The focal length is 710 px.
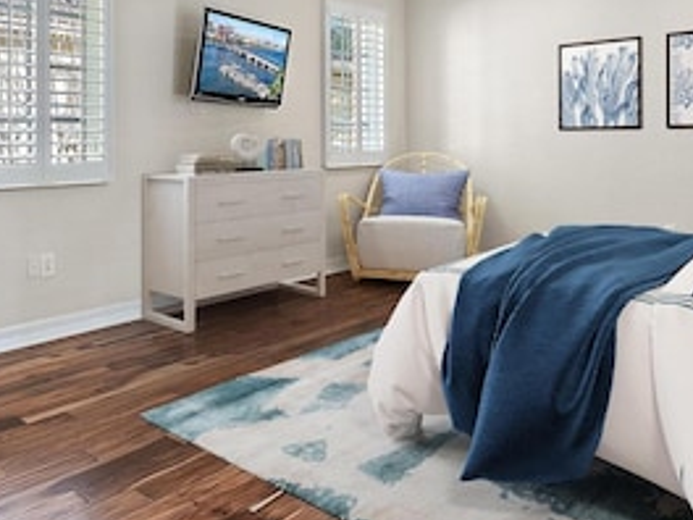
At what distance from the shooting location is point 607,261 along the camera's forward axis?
2.68 meters

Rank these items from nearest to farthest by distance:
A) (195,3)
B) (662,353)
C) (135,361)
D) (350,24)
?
(662,353) → (135,361) → (195,3) → (350,24)

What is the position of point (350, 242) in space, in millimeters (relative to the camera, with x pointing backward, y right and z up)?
(-5651, 0, 161)

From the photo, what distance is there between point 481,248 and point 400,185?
3.12 feet

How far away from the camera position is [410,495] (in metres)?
2.37

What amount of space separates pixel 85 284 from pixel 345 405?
1863mm

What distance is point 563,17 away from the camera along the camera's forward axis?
5498 millimetres

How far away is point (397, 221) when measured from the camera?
5.44 metres

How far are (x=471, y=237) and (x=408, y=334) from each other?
311cm

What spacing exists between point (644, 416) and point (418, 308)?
77 cm

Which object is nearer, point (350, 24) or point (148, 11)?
point (148, 11)

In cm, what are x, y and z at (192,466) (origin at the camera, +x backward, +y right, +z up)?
(-250, -54, -69)

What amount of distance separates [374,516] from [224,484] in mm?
493

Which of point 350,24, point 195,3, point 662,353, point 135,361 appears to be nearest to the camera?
point 662,353

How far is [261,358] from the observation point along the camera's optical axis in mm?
3661

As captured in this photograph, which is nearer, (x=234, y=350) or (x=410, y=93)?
(x=234, y=350)

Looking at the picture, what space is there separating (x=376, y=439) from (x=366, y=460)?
0.16 metres

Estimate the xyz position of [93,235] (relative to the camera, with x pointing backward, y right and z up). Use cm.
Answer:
(-405, -151, 15)

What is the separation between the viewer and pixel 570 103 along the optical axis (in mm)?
5566

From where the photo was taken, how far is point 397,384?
8.71 feet

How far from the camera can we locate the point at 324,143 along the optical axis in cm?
563

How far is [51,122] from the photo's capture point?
372 cm

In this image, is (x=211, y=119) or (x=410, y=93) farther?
(x=410, y=93)
